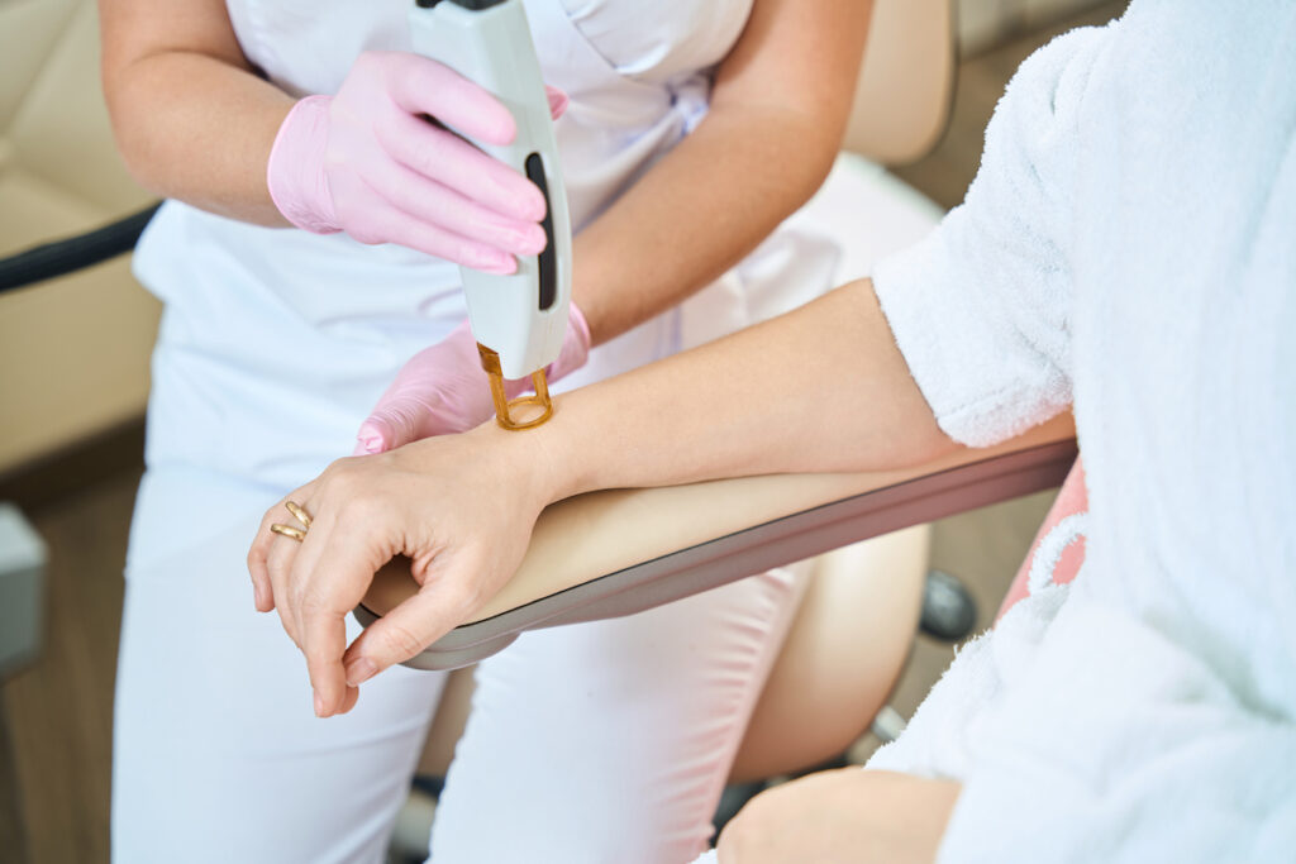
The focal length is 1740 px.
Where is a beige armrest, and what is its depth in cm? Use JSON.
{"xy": [718, 534], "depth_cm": 104.9}
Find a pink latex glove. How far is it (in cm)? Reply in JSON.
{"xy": [409, 166], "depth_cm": 96.2}
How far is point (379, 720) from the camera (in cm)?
117.0
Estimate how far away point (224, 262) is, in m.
1.289
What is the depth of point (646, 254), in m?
1.187
